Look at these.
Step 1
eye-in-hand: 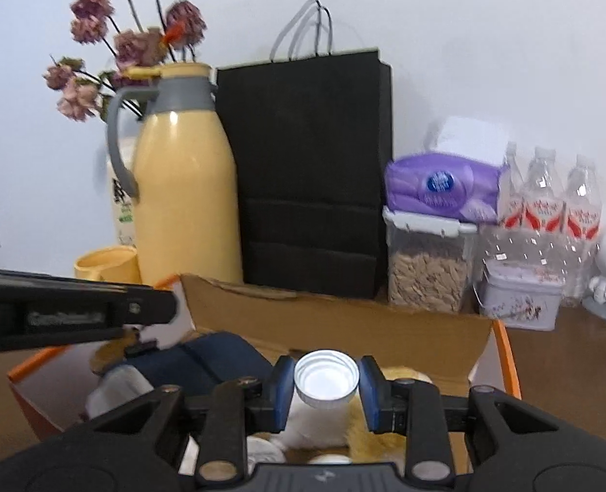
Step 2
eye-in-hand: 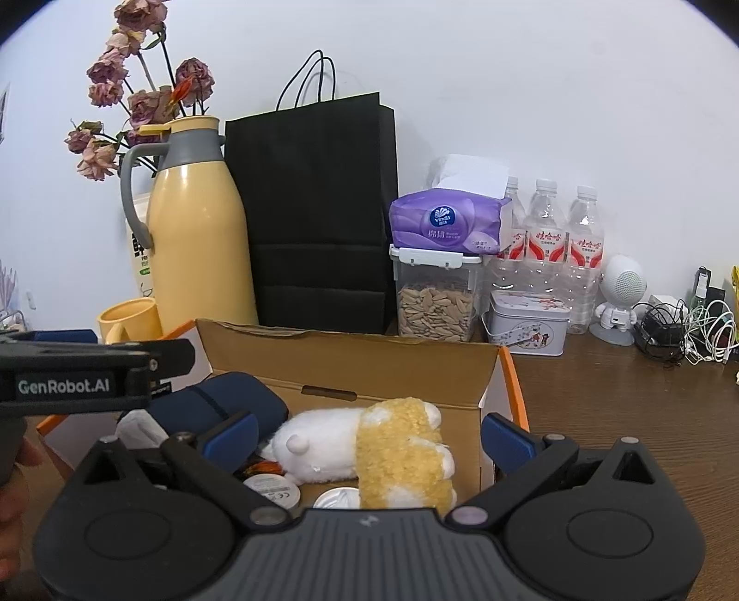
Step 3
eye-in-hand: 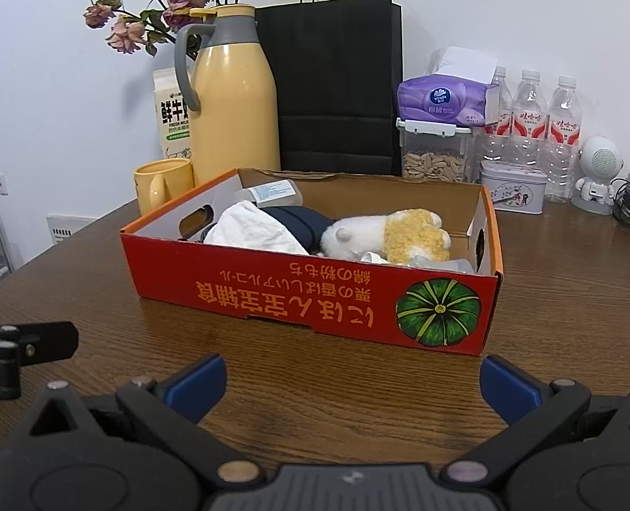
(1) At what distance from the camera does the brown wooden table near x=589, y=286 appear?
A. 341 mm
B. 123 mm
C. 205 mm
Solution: A
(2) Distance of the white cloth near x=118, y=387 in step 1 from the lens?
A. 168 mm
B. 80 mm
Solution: A
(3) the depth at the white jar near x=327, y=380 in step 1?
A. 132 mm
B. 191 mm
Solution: A
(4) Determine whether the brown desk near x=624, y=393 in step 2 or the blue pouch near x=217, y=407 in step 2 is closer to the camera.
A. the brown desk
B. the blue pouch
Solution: B
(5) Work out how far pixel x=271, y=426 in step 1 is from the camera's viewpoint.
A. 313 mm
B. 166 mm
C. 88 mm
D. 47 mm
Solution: C
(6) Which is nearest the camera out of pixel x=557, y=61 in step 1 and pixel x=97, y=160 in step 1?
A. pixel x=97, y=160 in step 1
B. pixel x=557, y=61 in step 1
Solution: B
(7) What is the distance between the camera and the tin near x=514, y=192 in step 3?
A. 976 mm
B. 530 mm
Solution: B
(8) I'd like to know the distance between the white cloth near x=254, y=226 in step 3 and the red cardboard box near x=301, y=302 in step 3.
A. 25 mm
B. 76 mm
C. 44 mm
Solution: B
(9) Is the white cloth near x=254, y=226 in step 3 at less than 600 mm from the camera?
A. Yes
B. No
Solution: A
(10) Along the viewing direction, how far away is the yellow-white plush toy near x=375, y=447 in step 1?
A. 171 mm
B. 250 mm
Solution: A
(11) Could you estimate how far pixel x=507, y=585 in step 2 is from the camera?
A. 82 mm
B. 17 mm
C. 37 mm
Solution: C
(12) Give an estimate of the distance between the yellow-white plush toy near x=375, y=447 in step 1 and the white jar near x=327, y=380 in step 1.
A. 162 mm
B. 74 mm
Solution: B
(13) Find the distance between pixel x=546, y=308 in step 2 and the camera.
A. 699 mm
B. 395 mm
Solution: B
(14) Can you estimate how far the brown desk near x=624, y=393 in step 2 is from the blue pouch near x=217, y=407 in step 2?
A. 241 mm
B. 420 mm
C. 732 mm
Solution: B
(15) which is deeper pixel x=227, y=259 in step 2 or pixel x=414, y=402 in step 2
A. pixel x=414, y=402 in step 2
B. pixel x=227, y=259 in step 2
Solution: B
